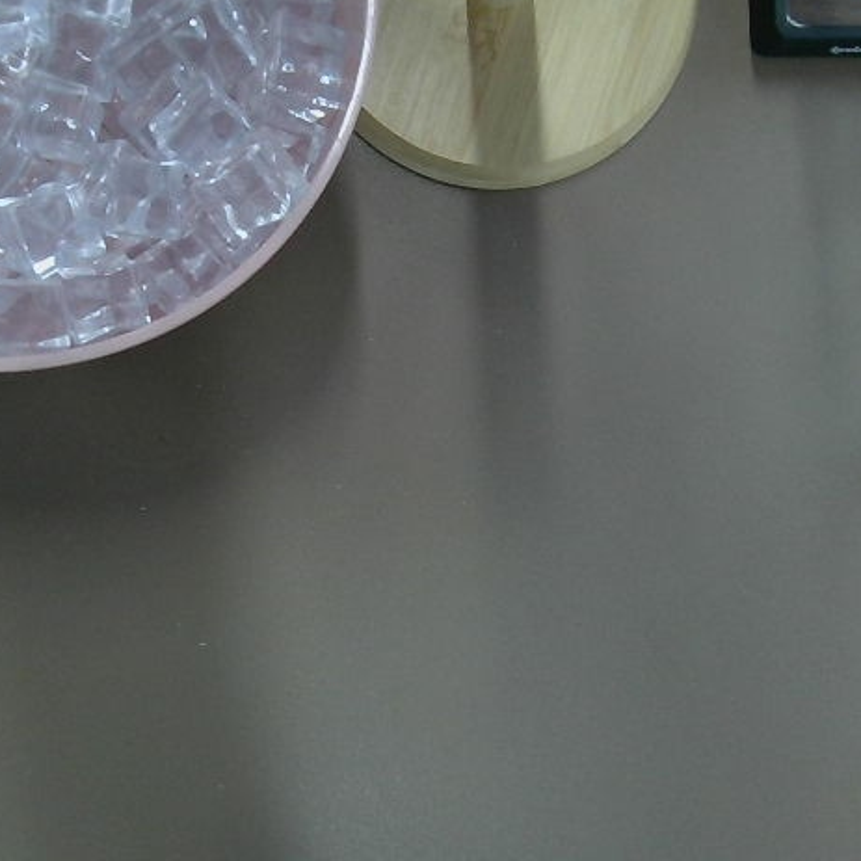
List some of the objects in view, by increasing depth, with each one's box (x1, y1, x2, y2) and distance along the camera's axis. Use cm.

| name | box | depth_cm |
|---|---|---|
| clear ice cube | [199, 139, 307, 249] | 24.7 |
| clear ice cube | [262, 9, 348, 132] | 25.1 |
| clear ice cube | [61, 257, 149, 344] | 25.4 |
| clear ice cube | [149, 74, 253, 169] | 25.9 |
| clear ice cube | [86, 141, 190, 240] | 25.9 |
| clear ice cube | [22, 74, 104, 164] | 27.7 |

